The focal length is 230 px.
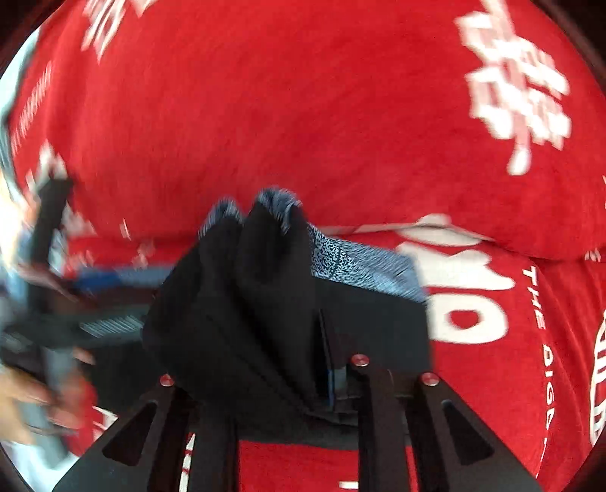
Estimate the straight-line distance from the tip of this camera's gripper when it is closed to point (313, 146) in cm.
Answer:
15.5

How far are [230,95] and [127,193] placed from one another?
0.731ft

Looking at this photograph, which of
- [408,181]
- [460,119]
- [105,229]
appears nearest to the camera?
[460,119]

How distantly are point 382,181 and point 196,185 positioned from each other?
0.209 m

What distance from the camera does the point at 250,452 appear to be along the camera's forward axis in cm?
15.2

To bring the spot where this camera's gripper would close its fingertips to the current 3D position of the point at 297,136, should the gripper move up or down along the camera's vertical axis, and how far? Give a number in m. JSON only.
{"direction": "up", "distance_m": 0.147}

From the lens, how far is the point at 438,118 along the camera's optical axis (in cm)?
15.2

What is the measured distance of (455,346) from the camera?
176mm

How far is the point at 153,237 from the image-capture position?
1.163 feet

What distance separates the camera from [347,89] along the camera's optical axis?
155 millimetres

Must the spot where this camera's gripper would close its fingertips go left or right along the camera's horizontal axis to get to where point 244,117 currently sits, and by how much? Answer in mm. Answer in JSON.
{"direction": "left", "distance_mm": 51}

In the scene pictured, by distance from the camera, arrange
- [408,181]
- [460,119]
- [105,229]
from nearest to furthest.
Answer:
[460,119]
[408,181]
[105,229]

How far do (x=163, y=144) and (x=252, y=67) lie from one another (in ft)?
0.448

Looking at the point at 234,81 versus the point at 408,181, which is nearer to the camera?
the point at 234,81

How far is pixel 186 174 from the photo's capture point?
0.239 metres

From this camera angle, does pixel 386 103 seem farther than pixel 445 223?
No

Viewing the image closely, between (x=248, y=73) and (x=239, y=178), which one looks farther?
(x=239, y=178)

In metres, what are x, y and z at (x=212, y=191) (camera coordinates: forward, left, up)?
(0.255, 0.101, 0.078)

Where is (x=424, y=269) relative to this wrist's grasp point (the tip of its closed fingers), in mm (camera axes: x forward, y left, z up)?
(106, -142, 23)

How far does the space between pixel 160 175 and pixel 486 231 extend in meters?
0.423

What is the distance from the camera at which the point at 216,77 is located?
0.526ft

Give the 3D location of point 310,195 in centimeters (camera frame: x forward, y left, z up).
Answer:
(24.5, -1.4, 6.7)

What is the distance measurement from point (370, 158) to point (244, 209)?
0.156 m

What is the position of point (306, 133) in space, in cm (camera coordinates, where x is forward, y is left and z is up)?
(18.9, -0.8, 11.2)

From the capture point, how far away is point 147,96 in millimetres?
172

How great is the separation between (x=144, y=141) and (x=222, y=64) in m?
0.136

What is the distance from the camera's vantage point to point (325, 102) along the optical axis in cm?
16.7
